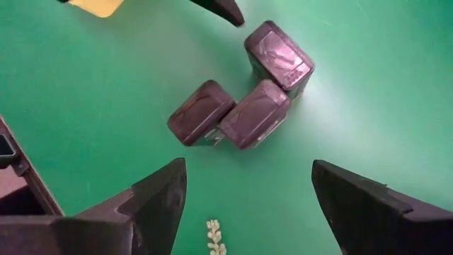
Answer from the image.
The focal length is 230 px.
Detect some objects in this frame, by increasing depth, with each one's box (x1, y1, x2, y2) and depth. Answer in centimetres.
- black plastic part: [244, 21, 315, 98]; 18.7 cm
- black plastic part: [219, 80, 291, 149]; 18.7 cm
- black plastic part: [167, 80, 236, 146]; 19.6 cm
- black plastic part: [0, 116, 63, 215]; 31.8 cm

